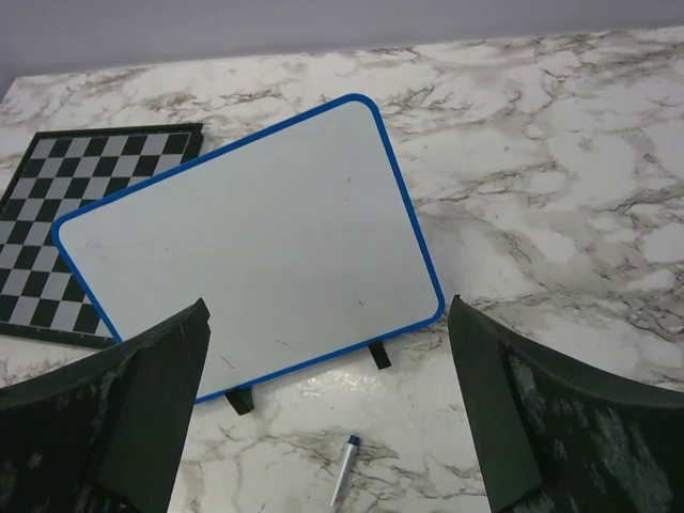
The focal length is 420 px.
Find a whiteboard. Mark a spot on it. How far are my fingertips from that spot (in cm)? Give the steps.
Where the fingertips would meet: pixel (327, 314), depth ≈ 14.9 cm
Whiteboard: pixel (289, 227), depth ≈ 35.8 cm
Ahead = object depth - fingertip depth = 35.8 - 14.9 = 20.9 cm
Right of the fingertips ≈ -4.1 cm
Down from the fingertips ≈ -4.7 cm
Total distance = sqrt(ahead^2 + right^2 + down^2) = sqrt(20.9^2 + (-4.1)^2 + (-4.7)^2) = 21.8 cm
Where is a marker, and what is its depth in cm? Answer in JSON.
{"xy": [353, 446], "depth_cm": 37.8}
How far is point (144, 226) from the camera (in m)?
0.358
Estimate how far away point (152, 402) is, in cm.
10.5
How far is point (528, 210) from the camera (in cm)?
42.9
